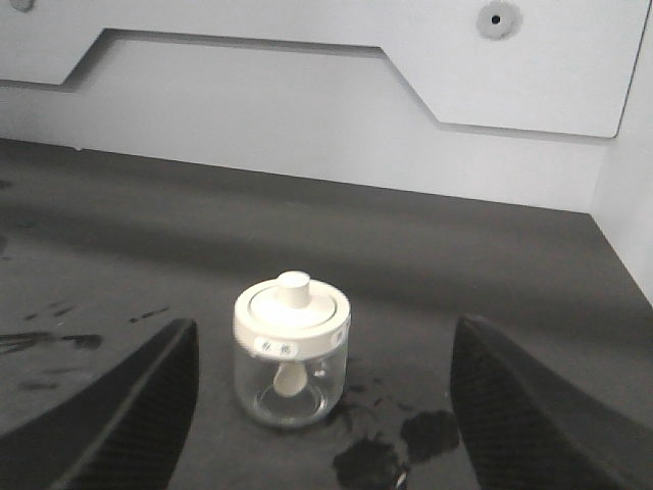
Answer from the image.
Depth check: is pixel (235,152) in front of pixel (126,329) from the camera's point of view?
a. Yes
b. No
b
Tell me how far into the scene pixel (471,28) sits, measured from the camera.
a. 445 millimeters
b. 756 millimeters
b
What's the spatial distance between pixel (126,329) and pixel (235,152)?
a. 562 millimeters
b. 2141 millimeters
c. 288 millimeters
d. 1097 millimeters
a
Distance from pixel (234,189) to pixel (471,28)?
a. 453 millimeters
b. 983 millimeters
a
Pixel (474,72) is how far from pixel (31,103)?
a. 888 millimeters
b. 1803 millimeters
a
Given pixel (18,385) and pixel (31,103), return the one farther from the camera.
a. pixel (31,103)
b. pixel (18,385)
a
